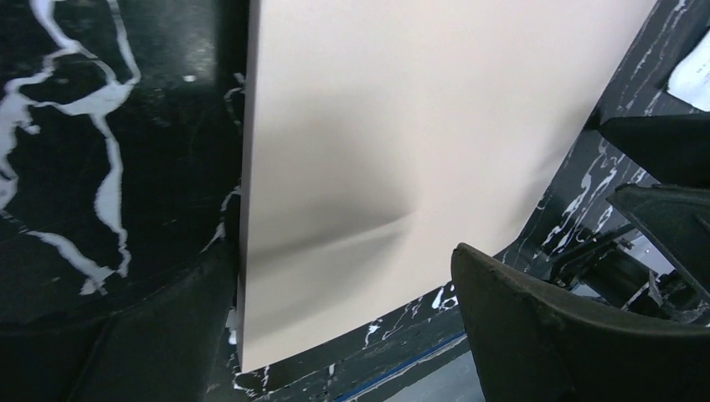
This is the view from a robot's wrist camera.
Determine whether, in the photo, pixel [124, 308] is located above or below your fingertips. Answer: below
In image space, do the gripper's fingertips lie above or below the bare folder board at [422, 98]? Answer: below
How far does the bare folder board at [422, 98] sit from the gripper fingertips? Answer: 2.8 in
